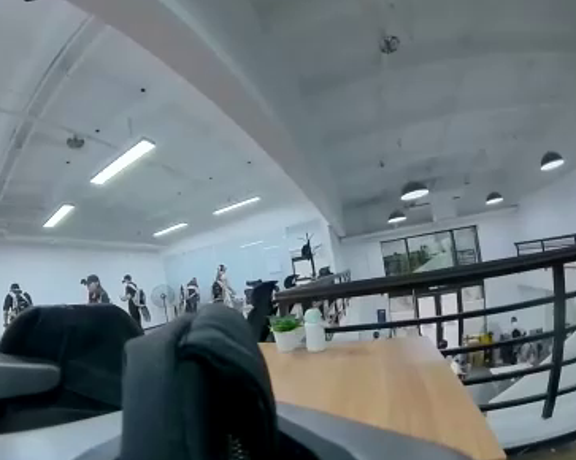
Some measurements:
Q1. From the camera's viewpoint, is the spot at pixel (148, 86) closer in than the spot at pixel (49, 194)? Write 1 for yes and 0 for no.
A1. 1

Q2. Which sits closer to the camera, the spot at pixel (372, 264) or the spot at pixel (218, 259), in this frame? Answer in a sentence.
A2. Between the spot at pixel (372, 264) and the spot at pixel (218, 259), the one closer to the camera is the spot at pixel (218, 259).

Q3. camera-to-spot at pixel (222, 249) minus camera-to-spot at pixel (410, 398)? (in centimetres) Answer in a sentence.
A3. With the spot at pixel (410, 398) set to zero depth, the spot at pixel (222, 249) sits at 556 cm.

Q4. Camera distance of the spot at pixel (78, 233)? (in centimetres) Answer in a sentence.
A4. The estimated depth of the spot at pixel (78, 233) from the camera is 455 cm.

